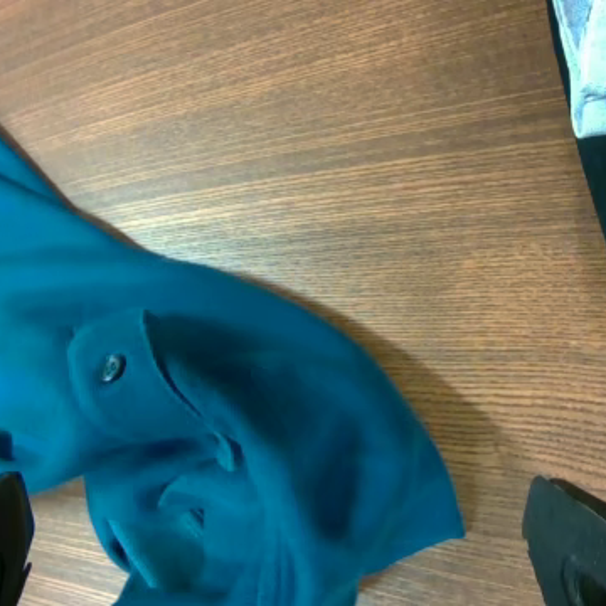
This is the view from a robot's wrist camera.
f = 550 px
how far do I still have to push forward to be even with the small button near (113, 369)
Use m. About 0.100 m, forward only.
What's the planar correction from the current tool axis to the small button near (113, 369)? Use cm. It's 6.5 cm to the left and 3.5 cm down in the gripper's frame.
